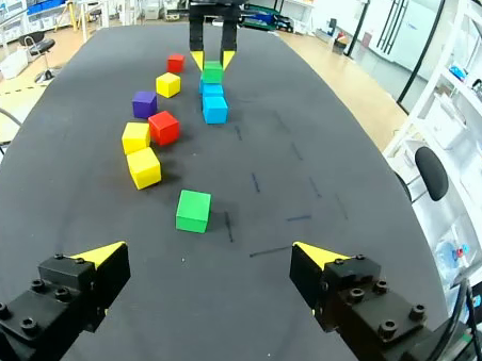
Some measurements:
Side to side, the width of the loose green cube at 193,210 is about 0.030 m.
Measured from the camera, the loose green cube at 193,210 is 0.207 m away.
